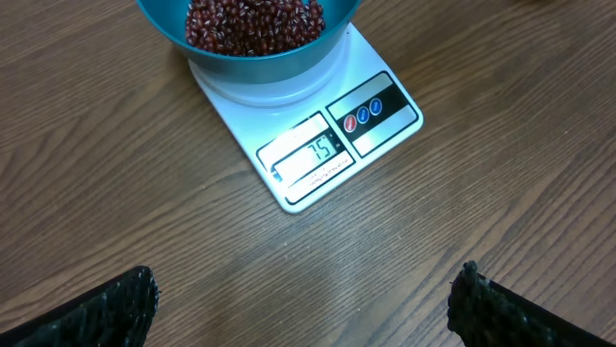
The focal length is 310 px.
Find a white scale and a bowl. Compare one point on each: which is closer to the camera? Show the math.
White scale: pixel (315, 123), depth ≈ 27.1 cm
Bowl: pixel (268, 68), depth ≈ 21.3 cm
Compare the depths: 21.3 < 27.1
Closer to the camera: bowl
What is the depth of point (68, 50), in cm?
30.9
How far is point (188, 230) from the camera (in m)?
0.267
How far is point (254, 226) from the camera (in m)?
0.269
